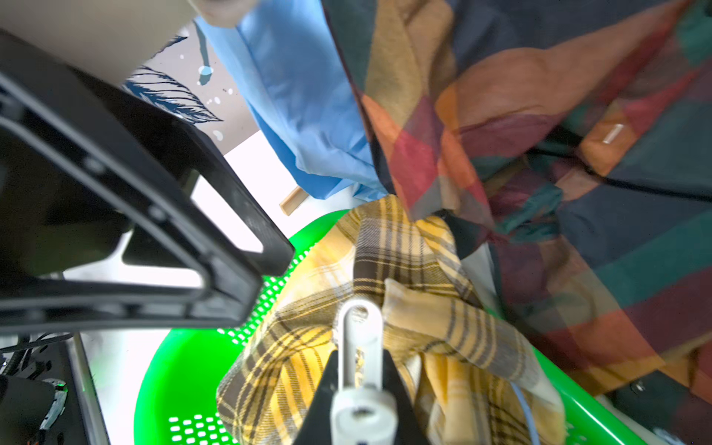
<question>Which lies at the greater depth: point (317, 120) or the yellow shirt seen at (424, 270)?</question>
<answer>point (317, 120)</answer>
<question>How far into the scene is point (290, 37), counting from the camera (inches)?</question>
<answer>approximately 7.9 inches</answer>
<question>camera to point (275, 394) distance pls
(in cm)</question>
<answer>approximately 17.5 centimeters</answer>
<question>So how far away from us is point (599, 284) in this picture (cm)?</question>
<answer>approximately 22.6 centimeters</answer>
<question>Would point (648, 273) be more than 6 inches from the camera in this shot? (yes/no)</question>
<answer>yes</answer>
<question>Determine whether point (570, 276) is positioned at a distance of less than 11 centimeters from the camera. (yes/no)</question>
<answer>no</answer>
